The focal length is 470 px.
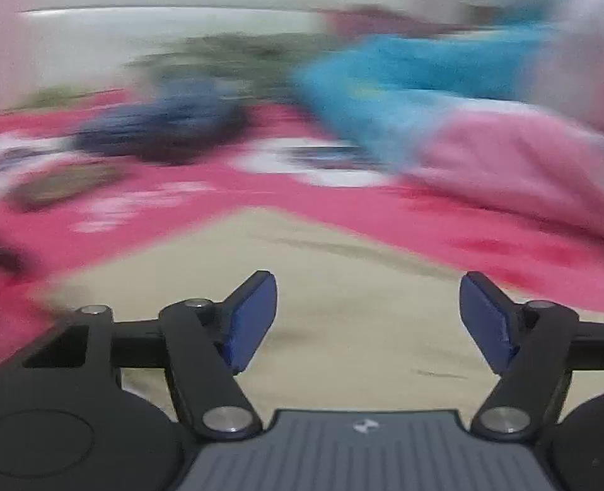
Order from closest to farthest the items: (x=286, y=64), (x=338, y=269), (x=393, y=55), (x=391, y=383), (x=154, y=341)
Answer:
1. (x=154, y=341)
2. (x=391, y=383)
3. (x=338, y=269)
4. (x=393, y=55)
5. (x=286, y=64)

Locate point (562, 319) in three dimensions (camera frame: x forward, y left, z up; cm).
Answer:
(8.1, -4.9, -1.6)

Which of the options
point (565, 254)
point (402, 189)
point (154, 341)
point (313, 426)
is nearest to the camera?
point (313, 426)

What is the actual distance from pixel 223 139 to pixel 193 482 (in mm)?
728

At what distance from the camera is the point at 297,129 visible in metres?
0.832

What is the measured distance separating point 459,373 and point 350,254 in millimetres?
157

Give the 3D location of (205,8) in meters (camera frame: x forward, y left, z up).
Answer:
(1.094, 0.266, 0.597)

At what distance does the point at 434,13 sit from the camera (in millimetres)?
1753

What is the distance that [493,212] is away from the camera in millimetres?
533

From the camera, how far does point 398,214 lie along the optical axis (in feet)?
1.763

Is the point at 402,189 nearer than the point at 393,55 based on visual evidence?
Yes

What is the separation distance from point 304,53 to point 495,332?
3.580 ft

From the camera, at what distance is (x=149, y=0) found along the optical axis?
1002 millimetres

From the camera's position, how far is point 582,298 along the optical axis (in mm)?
366

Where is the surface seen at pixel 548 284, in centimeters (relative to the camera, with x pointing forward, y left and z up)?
(39.1, -22.4, -4.2)

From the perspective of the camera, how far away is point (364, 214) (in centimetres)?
53.5

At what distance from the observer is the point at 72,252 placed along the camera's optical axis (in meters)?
0.402

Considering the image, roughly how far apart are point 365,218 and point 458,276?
7.38 inches

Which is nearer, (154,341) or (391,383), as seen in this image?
(154,341)

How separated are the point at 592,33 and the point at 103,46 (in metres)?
1.004

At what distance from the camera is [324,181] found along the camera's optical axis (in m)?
0.624

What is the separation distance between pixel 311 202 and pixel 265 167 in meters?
0.130

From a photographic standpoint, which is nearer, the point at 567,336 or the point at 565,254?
the point at 567,336
